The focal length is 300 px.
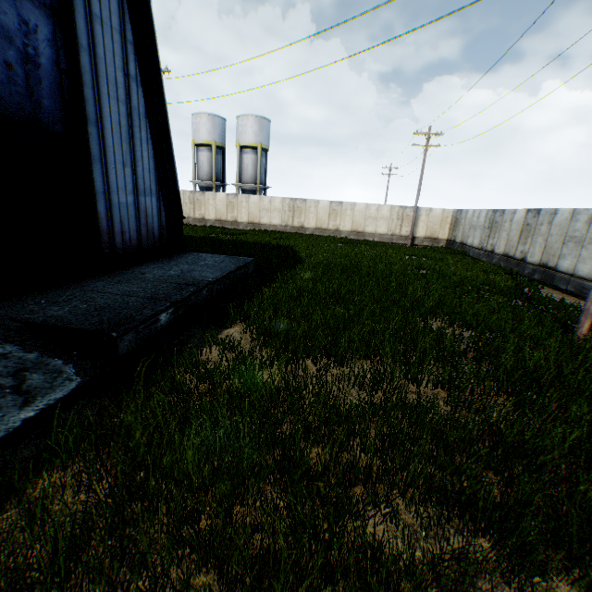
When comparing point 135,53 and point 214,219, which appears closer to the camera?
point 135,53

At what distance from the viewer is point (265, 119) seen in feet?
115

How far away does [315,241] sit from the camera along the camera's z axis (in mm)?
23000

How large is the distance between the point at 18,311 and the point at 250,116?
116 ft

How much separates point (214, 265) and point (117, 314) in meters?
5.16

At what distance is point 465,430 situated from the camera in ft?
12.9

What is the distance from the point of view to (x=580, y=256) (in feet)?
42.5

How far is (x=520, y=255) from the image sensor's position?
679 inches

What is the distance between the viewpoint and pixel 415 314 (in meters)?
8.12

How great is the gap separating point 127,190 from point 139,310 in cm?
560

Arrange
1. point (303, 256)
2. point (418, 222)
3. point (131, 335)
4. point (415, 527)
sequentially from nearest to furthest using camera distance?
point (415, 527), point (131, 335), point (303, 256), point (418, 222)

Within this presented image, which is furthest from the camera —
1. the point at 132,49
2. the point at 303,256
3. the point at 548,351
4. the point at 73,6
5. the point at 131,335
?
the point at 303,256

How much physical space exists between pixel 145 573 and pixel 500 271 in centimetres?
1903

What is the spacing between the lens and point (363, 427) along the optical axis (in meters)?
4.01

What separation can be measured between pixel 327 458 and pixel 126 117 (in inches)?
433

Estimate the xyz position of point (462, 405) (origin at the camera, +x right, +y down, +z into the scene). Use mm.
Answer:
(2488, 1633, 4410)

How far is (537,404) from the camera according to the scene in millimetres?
4773

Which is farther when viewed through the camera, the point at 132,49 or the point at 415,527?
the point at 132,49

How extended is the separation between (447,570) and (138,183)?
11.8m

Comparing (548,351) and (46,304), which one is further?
(548,351)

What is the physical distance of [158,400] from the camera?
13.7 ft

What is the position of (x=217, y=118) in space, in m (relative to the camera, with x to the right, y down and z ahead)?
(-9.40, -21.30, 35.59)

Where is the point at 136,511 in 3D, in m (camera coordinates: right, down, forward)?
(-1.47, 1.99, 2.73)
